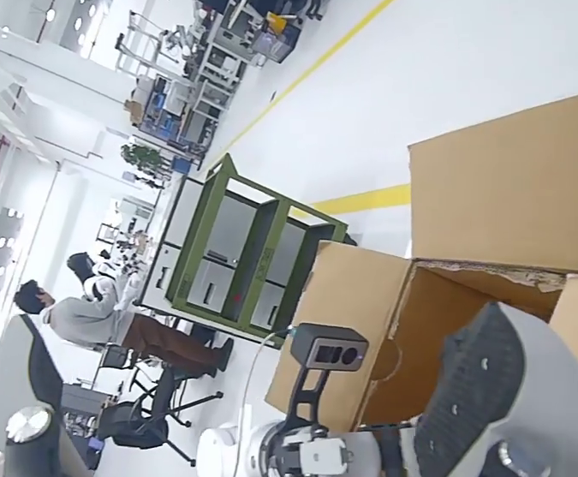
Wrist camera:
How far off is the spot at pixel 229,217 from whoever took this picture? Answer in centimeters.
about 210.1 cm
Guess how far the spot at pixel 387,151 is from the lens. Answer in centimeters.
about 218.3 cm
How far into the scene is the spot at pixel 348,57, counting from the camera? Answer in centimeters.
about 324.1 cm
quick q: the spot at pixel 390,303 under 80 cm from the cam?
yes
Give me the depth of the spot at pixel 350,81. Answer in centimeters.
about 301.6 cm
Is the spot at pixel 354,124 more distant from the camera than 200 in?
no
